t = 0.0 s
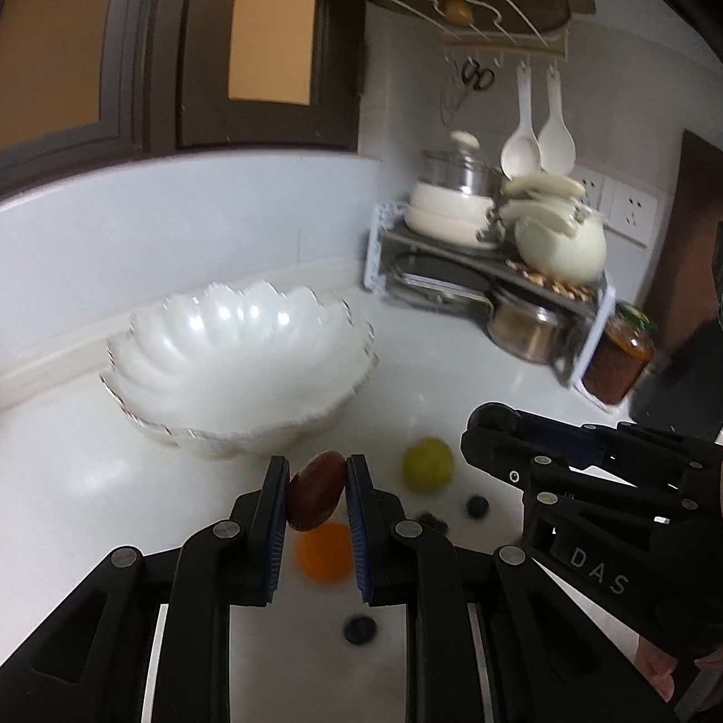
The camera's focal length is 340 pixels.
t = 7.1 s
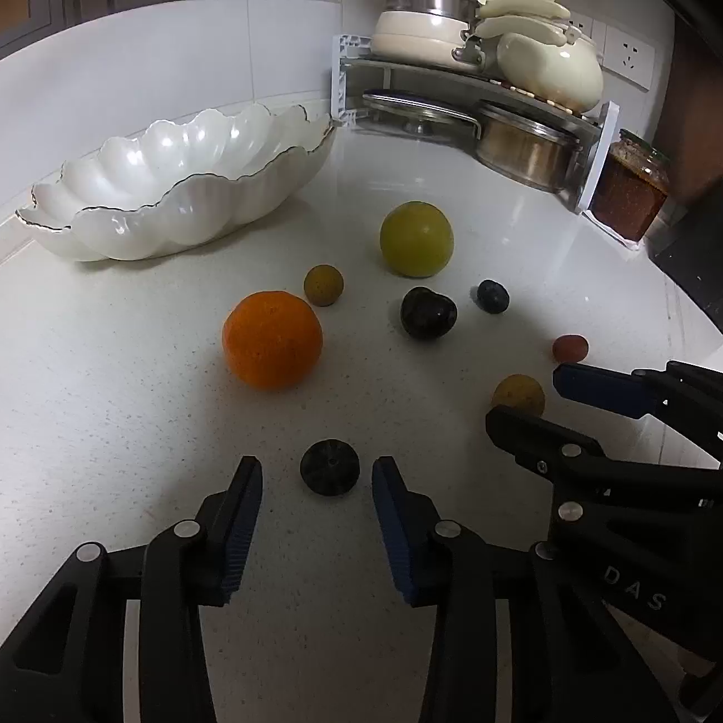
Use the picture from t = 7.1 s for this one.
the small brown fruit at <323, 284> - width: 23 millimetres.
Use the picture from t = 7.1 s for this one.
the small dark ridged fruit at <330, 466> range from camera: 124 millimetres.
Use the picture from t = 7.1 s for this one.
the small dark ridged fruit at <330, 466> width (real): 23 millimetres.
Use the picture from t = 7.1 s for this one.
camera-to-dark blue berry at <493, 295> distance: 184 millimetres.
